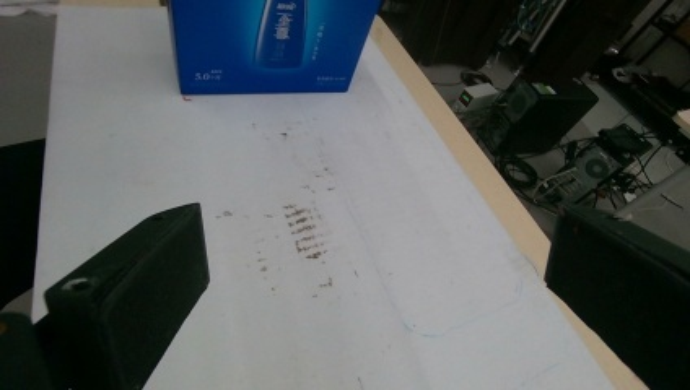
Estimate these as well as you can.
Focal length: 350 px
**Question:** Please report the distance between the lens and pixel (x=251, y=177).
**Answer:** 16.3 inches

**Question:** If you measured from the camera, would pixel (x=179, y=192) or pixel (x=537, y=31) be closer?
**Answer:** pixel (x=179, y=192)

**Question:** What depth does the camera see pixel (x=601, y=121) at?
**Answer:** 89.4 inches

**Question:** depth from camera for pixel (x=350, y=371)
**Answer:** 12.4 inches

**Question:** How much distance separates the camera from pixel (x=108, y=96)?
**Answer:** 17.0 inches

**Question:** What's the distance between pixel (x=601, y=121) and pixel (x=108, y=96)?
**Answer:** 106.8 inches

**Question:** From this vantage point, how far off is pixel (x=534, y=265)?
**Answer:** 17.8 inches

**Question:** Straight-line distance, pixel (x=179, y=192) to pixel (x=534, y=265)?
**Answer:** 17.2 inches

